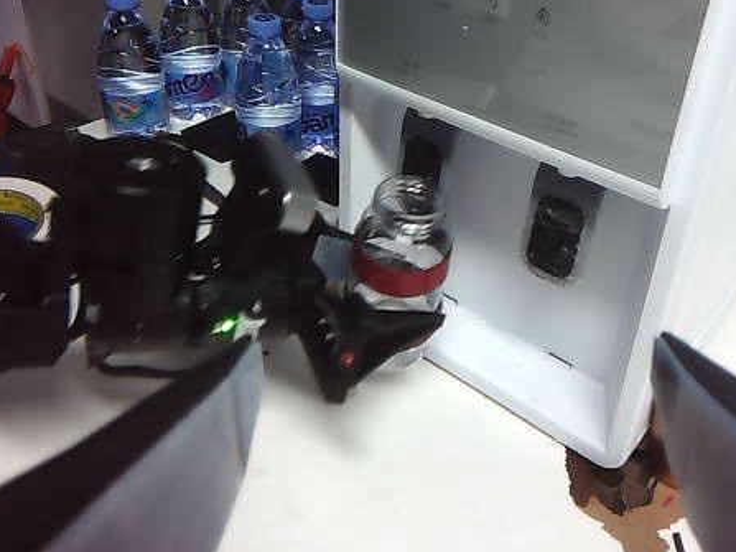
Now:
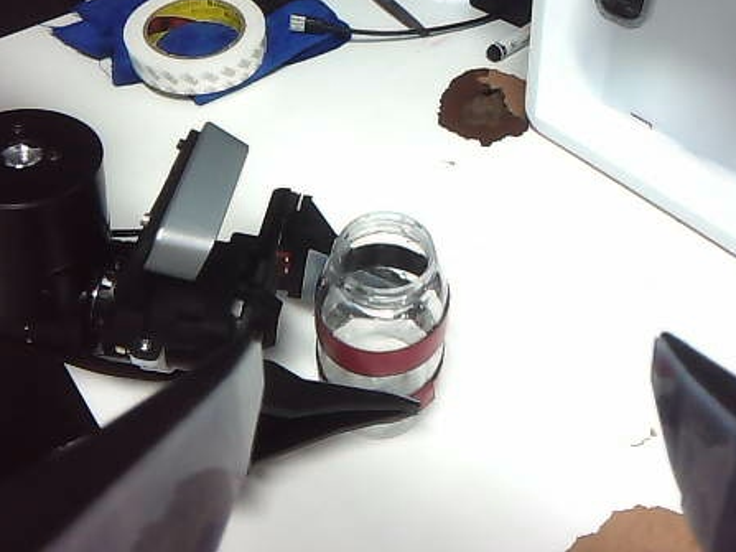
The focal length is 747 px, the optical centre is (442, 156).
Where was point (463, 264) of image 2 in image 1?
[273, 465]
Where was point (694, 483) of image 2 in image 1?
on the gripper
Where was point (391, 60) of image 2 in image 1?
hidden
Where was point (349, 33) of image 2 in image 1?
hidden
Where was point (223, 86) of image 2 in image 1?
hidden
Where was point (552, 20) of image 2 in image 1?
[358, 208]
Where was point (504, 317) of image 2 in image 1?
[316, 521]
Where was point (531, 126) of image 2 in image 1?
hidden
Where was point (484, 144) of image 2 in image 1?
hidden
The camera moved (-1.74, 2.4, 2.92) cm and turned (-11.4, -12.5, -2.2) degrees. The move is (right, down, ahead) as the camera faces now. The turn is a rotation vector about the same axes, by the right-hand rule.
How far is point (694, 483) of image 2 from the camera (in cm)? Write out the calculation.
Same point in image 1: it moves with the camera, so can't triangulate
Estimated depth ~ 7.7 cm
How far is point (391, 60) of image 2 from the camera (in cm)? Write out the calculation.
Same point in image 1: hidden, so can't triangulate
Estimated depth ~ 69.6 cm
